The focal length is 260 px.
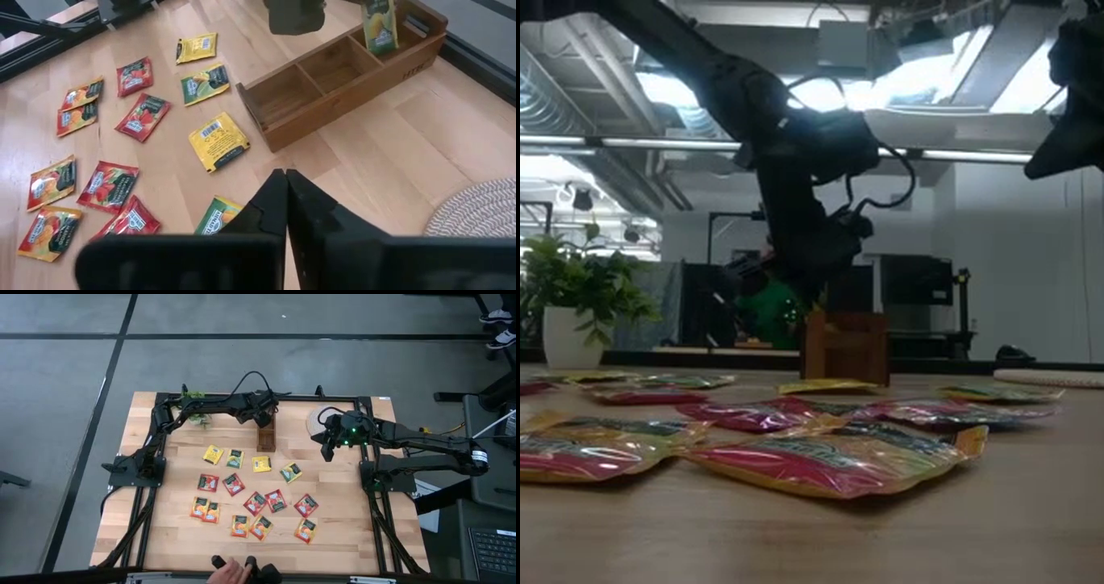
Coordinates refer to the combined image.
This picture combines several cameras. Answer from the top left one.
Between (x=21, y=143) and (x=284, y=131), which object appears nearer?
(x=284, y=131)

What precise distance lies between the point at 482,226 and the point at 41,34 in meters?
0.783

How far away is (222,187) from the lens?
1.066 feet

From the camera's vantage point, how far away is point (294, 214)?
8.2 cm

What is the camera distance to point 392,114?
320mm

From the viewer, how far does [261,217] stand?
0.228 feet

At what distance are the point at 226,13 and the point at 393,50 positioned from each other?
317mm

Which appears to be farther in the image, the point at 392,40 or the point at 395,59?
the point at 392,40

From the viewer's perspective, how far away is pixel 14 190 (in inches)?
15.83

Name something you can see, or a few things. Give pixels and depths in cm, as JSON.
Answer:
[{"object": "wooden box", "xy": [342, 71], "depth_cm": 36.0}, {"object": "woven mat", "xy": [479, 211], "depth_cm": 24.3}]

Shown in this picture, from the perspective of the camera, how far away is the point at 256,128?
0.357 m

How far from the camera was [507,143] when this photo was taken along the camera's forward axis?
10.72 inches

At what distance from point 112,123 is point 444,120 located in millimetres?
470

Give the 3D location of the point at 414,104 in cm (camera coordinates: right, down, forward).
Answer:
(19.4, -4.7, 31.9)

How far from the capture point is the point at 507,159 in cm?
26.4

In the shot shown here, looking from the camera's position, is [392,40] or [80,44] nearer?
[392,40]

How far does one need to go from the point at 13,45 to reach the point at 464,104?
0.898 meters

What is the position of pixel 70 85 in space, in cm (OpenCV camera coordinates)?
(-36.4, -11.3, 50.7)
